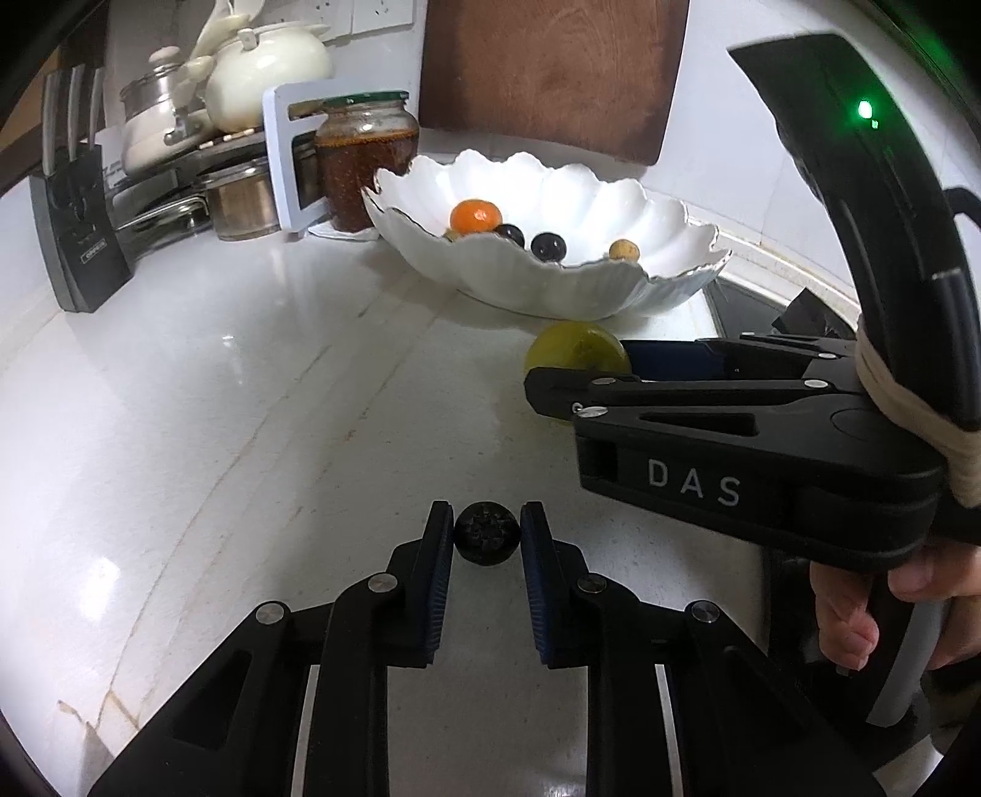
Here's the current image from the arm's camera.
<question>Can you tell whether the small dark round fruit at pixel (485,532) is broader than 2 in?</question>
<answer>no</answer>
<question>Can you estimate how far the white scalloped bowl at pixel (590,211) is from the small dark round fruit at pixel (485,532) in inches?</question>
<answer>14.1 in</answer>
<question>Which lies at the greater depth: the white scalloped bowl or the small dark round fruit at pixel (485,532)?</question>
<answer>the white scalloped bowl</answer>
